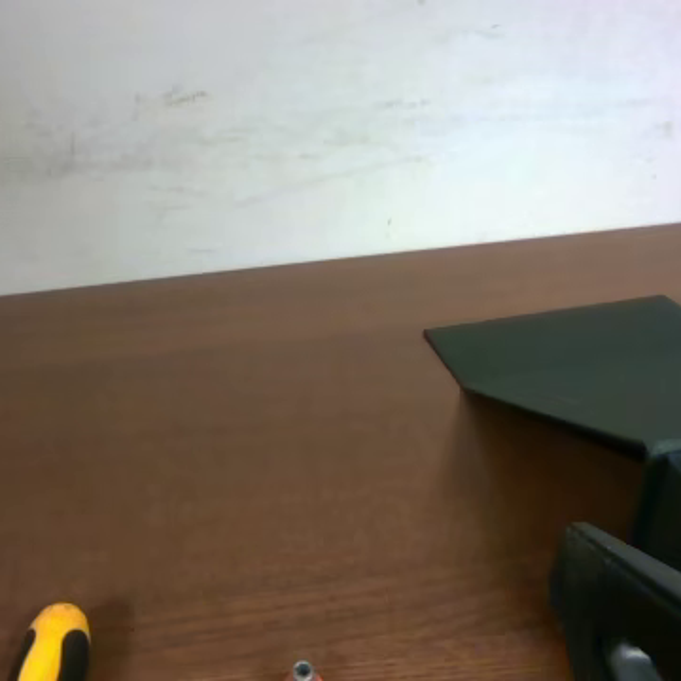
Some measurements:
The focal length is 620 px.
Give the along-axis distance from the fingertip plane to the yellow-handled screwdriver located at (63, 642). Tell me briefly.
=> Approximately 9.4 centimeters.
gripper has to go right for the yellow-handled screwdriver located at (63, 642)?
=> no
How much higher or lower than the tool line is the yellow-handled screwdriver located at (63, 642), as seen by the wrist camera? Tell me briefly.
=> Move 14.2 centimeters down.
